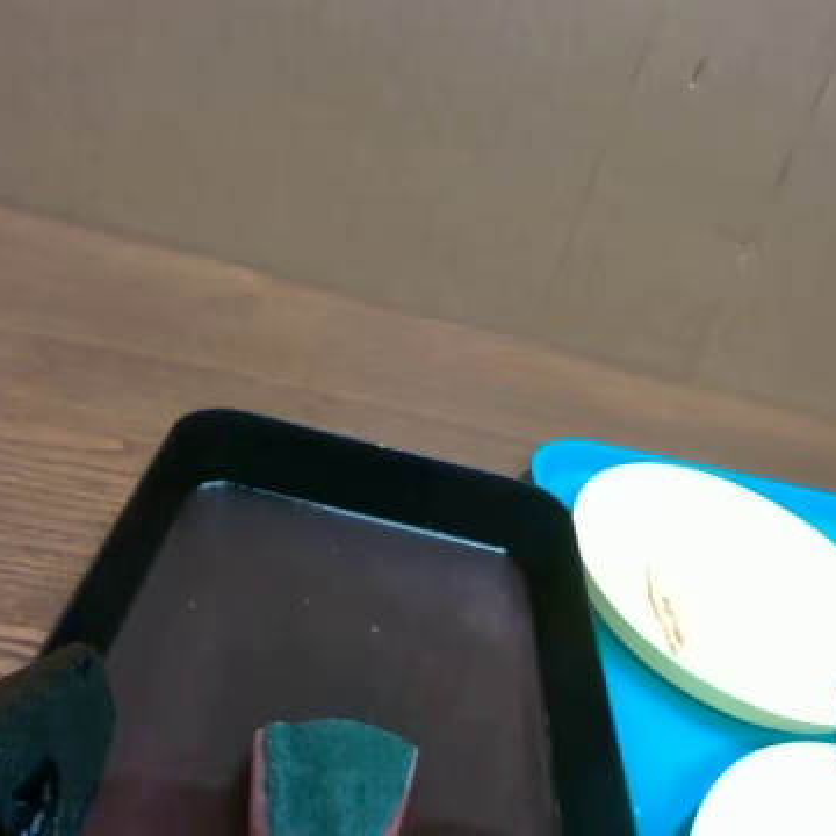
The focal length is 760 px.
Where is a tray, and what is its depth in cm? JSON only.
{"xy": [333, 577], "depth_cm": 33.3}
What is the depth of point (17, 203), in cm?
55.5
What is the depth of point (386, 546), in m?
0.358
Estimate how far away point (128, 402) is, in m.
0.399
